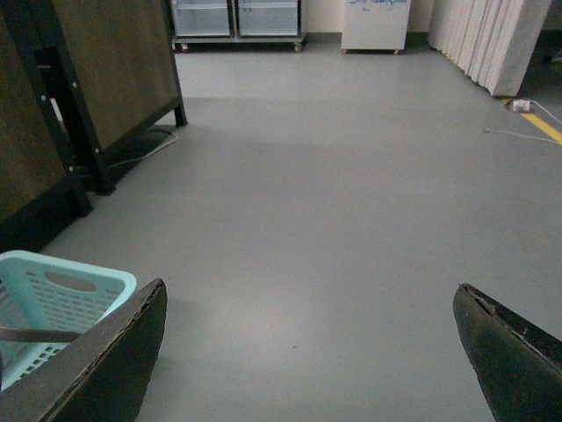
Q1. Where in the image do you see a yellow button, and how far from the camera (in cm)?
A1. I can't answer that: there isn't a yellow button in the photo.

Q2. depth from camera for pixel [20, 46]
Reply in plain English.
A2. From where the picture was taken, pixel [20, 46] is about 82.2cm away.

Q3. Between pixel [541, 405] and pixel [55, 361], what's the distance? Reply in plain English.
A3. The real-world distance between pixel [541, 405] and pixel [55, 361] is approximately 9.6cm.

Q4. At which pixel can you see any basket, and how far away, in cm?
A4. [105, 294], 56.6cm

